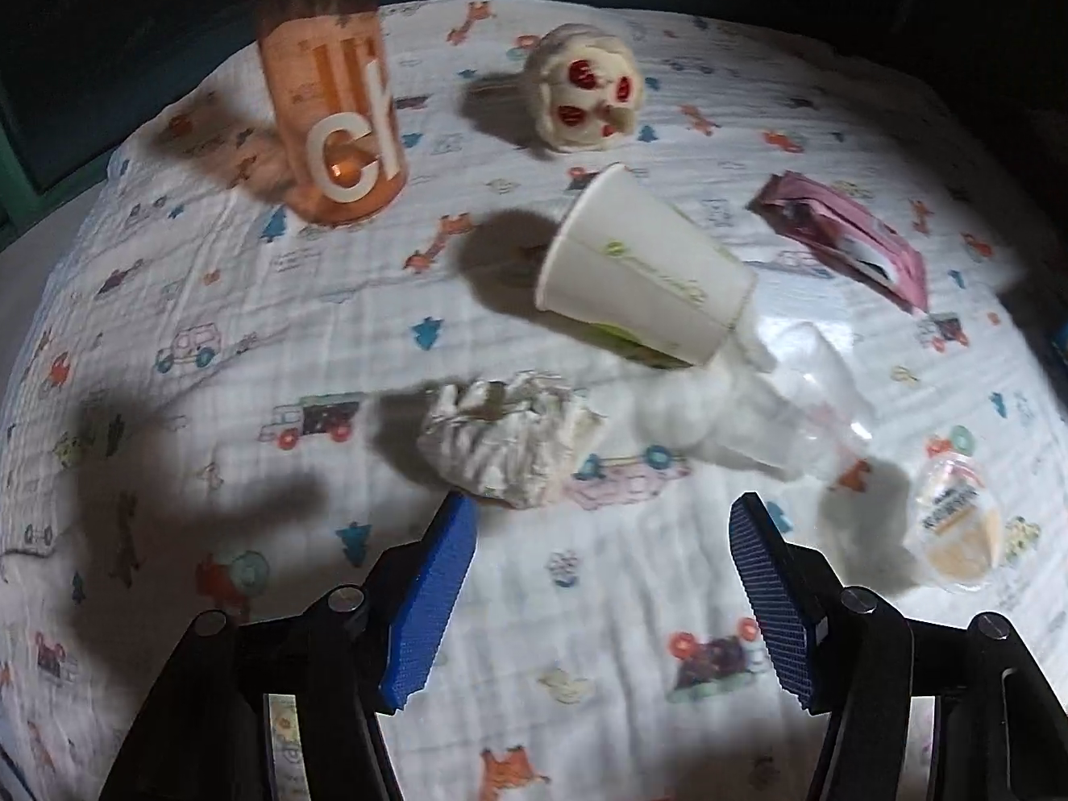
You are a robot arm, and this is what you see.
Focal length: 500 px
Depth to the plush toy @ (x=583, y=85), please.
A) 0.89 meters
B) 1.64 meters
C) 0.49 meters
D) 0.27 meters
D)
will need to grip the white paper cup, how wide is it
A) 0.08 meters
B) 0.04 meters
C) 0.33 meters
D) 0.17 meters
A)
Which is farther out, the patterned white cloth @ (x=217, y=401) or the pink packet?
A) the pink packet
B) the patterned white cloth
A)
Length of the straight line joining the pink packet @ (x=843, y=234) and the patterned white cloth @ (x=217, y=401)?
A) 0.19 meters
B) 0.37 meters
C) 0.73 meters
B)
